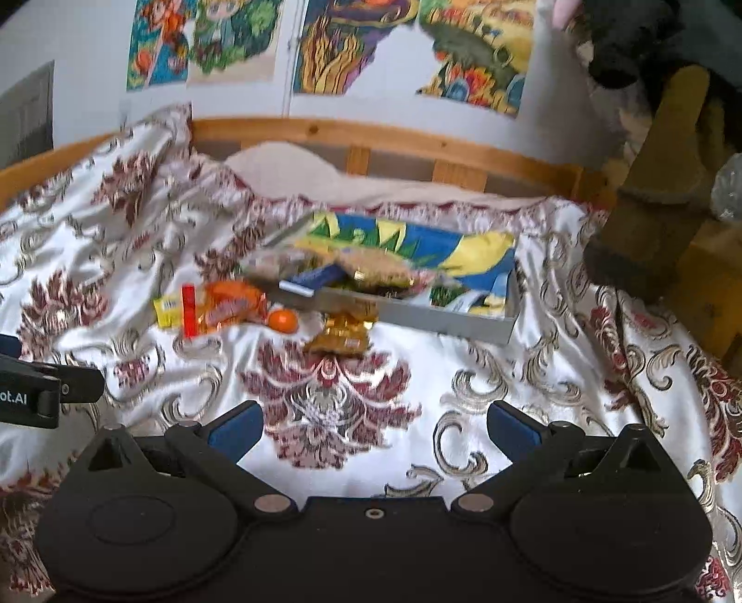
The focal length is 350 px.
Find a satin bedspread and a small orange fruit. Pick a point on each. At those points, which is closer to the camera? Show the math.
Satin bedspread: at (148, 216), depth: about 51.8 cm
Small orange fruit: at (284, 321), depth: about 38.0 cm
Comparison: 38.0 < 51.8
Answer: small orange fruit
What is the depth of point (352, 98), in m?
0.680
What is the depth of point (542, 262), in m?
0.500
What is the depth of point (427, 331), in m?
0.381
